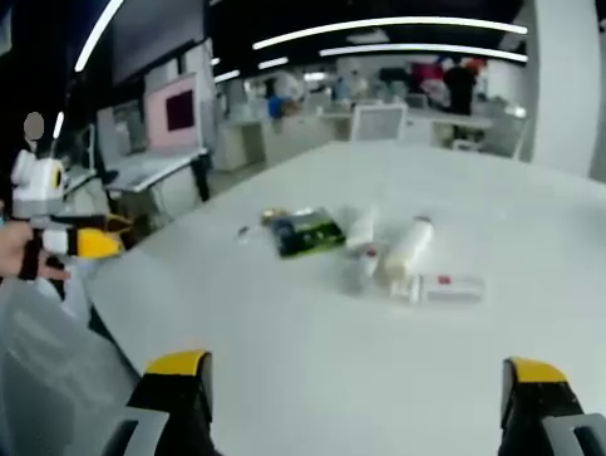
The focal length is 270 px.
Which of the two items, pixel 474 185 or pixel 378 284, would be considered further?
pixel 474 185

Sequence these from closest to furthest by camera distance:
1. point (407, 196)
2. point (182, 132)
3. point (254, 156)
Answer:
point (407, 196), point (182, 132), point (254, 156)

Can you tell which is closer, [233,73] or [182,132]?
[182,132]

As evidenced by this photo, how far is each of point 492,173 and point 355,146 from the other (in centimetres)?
59.8

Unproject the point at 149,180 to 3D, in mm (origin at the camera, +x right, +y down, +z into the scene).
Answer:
(-394, -120, 590)

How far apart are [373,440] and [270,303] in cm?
21.4

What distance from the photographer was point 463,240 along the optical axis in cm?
39.1

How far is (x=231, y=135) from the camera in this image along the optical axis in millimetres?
3544

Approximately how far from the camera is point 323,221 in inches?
20.15

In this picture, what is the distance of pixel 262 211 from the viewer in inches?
23.38

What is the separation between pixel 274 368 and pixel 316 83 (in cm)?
511.4

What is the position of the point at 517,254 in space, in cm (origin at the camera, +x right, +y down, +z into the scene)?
(34.6, 4.2, 32.9)

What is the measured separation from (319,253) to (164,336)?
0.27 meters

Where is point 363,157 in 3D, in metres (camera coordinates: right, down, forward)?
(0.213, -0.256, 0.924)

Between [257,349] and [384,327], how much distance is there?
14.5cm

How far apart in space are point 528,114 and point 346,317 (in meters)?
3.09

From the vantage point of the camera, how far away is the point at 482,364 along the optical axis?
0.645 ft

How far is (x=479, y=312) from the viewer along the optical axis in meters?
0.26

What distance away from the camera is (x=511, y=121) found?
151.9 cm

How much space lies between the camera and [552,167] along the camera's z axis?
173.2 centimetres

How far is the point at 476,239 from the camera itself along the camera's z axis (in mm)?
387

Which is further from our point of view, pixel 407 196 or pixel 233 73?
pixel 233 73

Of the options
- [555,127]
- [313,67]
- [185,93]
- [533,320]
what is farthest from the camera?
[313,67]
